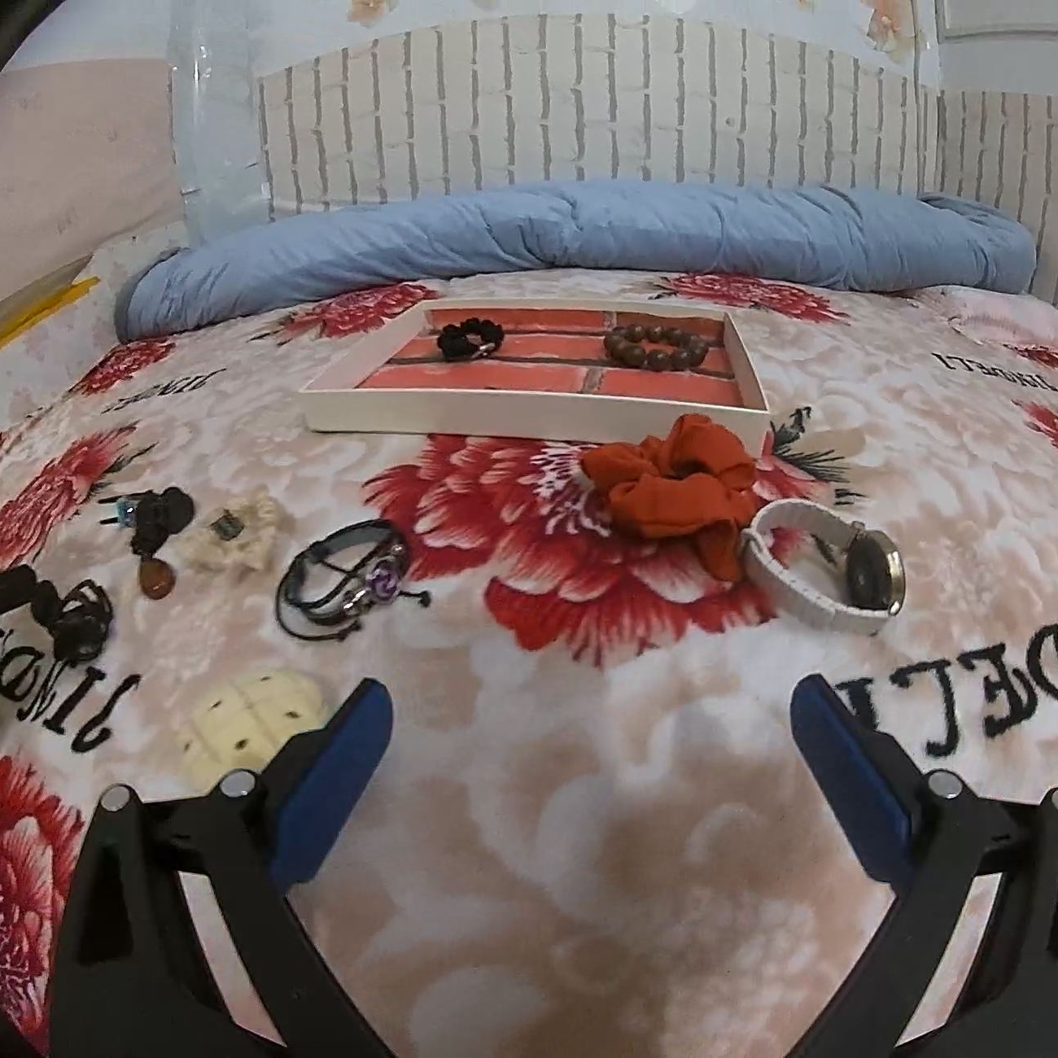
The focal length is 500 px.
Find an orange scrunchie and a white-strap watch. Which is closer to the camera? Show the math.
Orange scrunchie: pixel (689, 483), depth ~ 22.5 cm
White-strap watch: pixel (874, 567), depth ~ 19.8 cm
Compare the depths: 19.8 < 22.5
Closer: white-strap watch
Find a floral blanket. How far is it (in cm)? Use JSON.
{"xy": [589, 850], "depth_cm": 13.2}
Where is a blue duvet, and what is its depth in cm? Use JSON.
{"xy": [820, 237], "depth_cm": 69.5}
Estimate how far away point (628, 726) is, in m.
0.170
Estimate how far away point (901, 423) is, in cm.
34.6
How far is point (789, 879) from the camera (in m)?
0.117
